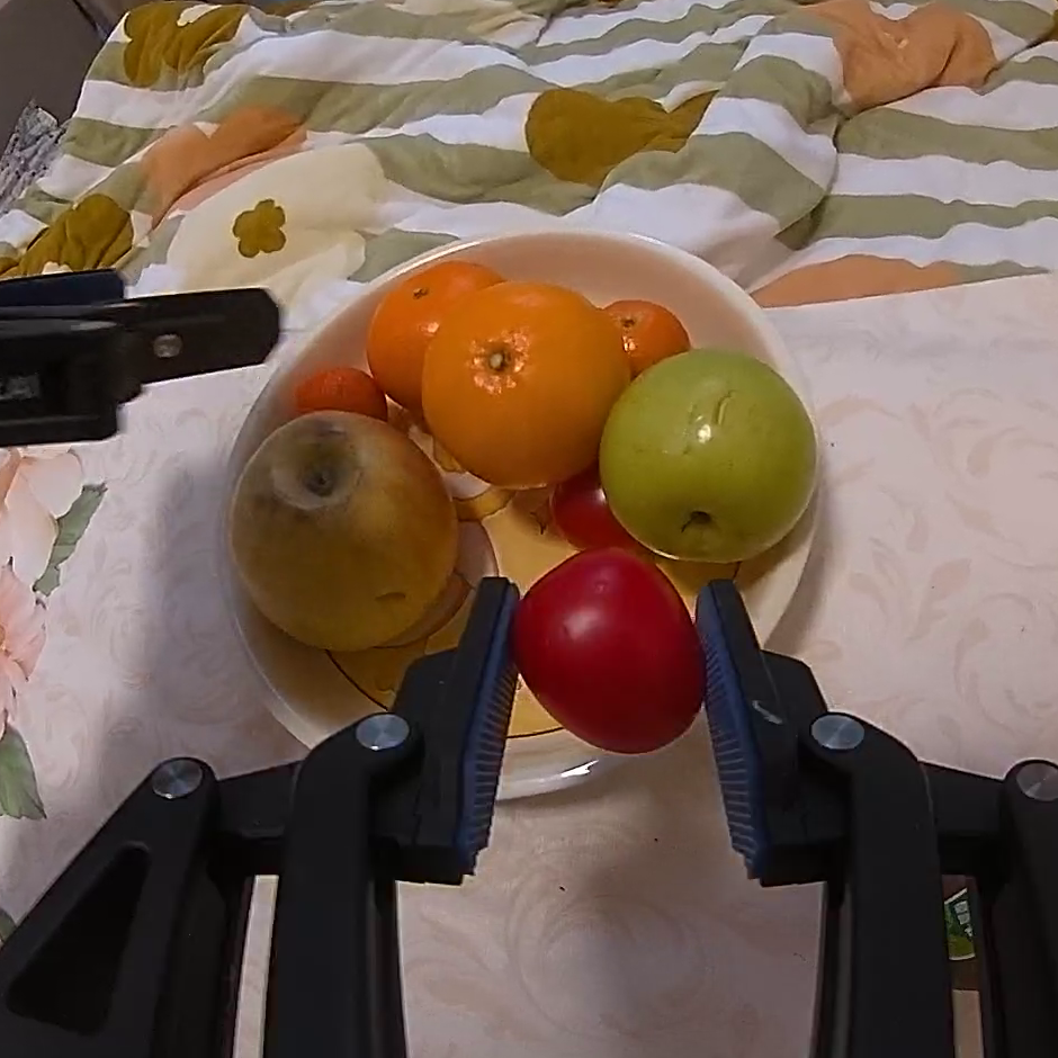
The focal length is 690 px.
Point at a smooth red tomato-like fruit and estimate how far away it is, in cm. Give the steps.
Location: (604, 636)
Endpoints: (541, 702), (685, 607)
Span in pixels = √((685 − 541)² + (702 − 607)²) = 173 px
True span ≈ 2.8 cm
Distance from the camera = focal length × true span ÷ span in pixels = 690 × 2.8 ÷ 173 = 11.2 cm
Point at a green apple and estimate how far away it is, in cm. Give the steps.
Location: (711, 438)
Endpoints: (601, 448), (817, 463)
Span in pixels = √((817 − 601)² + (463 − 448)²) = 217 px
True span ≈ 5.2 cm
Distance from the camera = focal length × true span ÷ span in pixels = 690 × 5.2 ÷ 217 = 16.5 cm
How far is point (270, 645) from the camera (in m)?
0.194
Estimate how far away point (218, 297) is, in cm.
14.1
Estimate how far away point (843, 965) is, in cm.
4.2
